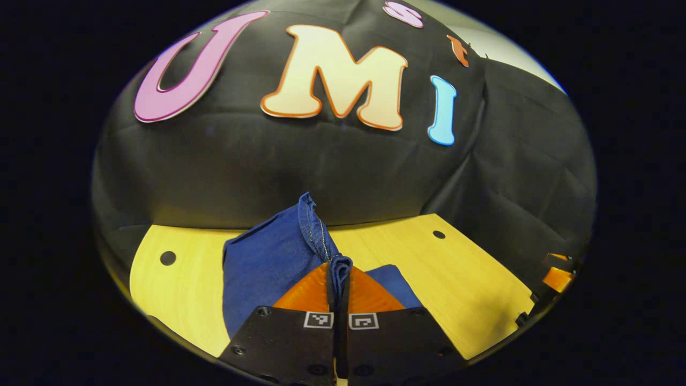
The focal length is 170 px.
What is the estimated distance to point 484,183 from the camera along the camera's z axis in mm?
530

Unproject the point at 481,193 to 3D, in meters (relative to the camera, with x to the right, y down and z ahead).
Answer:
(0.584, -0.014, 0.554)

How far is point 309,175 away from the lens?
365 mm

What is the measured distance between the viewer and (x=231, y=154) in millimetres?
273

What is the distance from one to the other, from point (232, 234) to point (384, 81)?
0.563 meters

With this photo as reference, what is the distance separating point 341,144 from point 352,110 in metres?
0.089

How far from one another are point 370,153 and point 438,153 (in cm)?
28.0

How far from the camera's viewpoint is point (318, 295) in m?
0.090

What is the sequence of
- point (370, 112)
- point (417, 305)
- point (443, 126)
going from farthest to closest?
1. point (443, 126)
2. point (370, 112)
3. point (417, 305)

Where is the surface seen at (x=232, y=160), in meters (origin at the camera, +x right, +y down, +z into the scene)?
(-0.215, -0.080, 0.280)

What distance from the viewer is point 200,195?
29.0cm

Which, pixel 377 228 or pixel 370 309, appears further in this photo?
pixel 377 228

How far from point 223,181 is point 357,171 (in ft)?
1.015

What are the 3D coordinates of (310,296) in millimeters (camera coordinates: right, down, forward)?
(-20, 70, 88)

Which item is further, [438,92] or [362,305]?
[438,92]

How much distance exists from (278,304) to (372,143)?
38.9 cm

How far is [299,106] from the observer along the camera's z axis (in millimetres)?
271

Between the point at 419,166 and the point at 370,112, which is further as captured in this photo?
the point at 419,166

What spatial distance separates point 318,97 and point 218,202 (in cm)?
33.3

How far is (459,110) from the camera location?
432 mm

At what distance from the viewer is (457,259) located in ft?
1.325

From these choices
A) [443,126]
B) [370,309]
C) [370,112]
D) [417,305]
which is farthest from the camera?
[443,126]

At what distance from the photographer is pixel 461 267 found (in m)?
0.372
